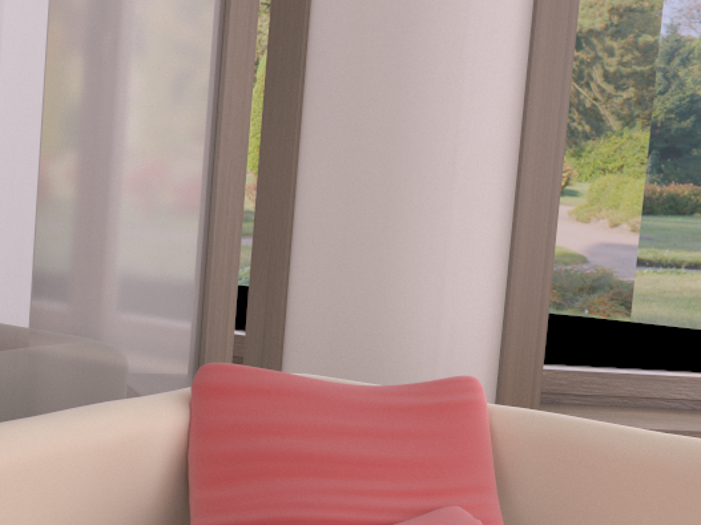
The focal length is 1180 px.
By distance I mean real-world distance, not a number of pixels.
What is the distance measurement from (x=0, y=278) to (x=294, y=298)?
70.1 inches

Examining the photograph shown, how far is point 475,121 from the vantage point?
324 centimetres

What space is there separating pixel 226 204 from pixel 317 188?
121 cm

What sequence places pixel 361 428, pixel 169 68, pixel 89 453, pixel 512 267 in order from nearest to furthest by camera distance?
pixel 89 453 < pixel 361 428 < pixel 169 68 < pixel 512 267

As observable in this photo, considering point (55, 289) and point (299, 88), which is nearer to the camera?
point (55, 289)

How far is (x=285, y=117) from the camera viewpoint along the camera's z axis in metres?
3.44

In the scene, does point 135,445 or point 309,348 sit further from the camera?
point 309,348

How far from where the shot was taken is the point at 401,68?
130 inches

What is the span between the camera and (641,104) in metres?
3.75

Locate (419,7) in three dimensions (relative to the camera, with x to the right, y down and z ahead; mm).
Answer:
(188, -701, 3278)

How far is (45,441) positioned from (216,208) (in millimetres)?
813

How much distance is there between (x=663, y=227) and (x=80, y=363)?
239 cm

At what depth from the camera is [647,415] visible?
144 inches

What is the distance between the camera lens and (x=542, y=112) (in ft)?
10.7

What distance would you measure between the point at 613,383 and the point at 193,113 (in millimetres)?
2093

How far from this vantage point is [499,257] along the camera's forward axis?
10.8ft

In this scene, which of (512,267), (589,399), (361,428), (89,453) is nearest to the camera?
(89,453)

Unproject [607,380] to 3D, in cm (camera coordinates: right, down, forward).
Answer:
(81, 38, 377)

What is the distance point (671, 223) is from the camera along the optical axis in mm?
3799

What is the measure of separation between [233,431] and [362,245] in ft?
5.54

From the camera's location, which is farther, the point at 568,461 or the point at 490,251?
the point at 490,251

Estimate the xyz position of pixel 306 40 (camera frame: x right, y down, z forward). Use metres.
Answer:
(-0.13, -0.64, 3.43)

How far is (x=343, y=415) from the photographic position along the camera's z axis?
1.77 m
